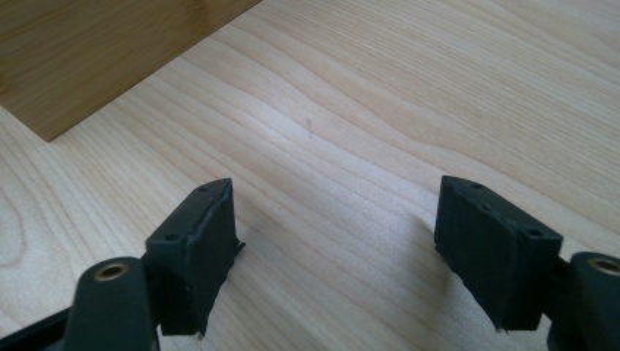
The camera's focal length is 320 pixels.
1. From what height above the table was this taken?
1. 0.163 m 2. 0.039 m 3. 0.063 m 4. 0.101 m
4.
